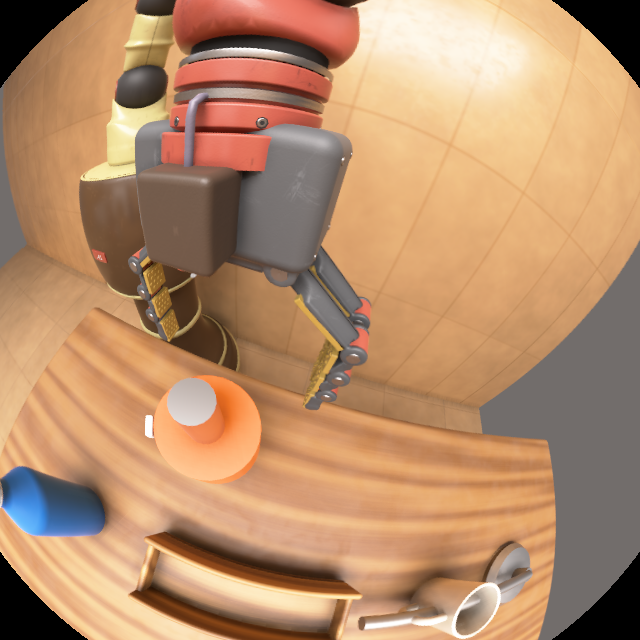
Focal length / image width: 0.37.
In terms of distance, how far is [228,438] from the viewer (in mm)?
175

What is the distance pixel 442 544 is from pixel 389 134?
90.9cm

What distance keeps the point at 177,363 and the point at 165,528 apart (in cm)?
23.6

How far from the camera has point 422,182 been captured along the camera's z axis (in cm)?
59.2

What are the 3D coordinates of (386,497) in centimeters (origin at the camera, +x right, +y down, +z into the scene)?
(8.9, 23.9, 25.0)

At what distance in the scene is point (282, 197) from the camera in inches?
2.78

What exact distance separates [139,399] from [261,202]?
0.33m

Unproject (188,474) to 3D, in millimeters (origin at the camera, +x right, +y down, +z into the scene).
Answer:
(-106, 124, 143)

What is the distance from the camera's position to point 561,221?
488 millimetres

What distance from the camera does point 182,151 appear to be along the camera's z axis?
54 mm

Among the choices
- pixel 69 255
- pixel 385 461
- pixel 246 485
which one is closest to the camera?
pixel 246 485

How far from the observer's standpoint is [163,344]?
32.4 centimetres

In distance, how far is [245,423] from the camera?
0.19 m

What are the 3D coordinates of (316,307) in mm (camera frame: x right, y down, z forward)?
(-2, -6, 109)

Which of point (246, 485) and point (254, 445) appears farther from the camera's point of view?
point (246, 485)

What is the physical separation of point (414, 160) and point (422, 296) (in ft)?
1.68

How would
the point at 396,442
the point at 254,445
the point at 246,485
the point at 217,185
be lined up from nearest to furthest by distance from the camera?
the point at 217,185 < the point at 254,445 < the point at 246,485 < the point at 396,442

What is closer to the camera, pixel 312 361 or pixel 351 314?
pixel 351 314

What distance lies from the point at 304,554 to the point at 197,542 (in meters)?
0.12

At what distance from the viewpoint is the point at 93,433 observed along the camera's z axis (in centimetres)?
19.3

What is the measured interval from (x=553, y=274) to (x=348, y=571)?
114.3cm

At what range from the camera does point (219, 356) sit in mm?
966

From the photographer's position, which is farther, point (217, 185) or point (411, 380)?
point (411, 380)
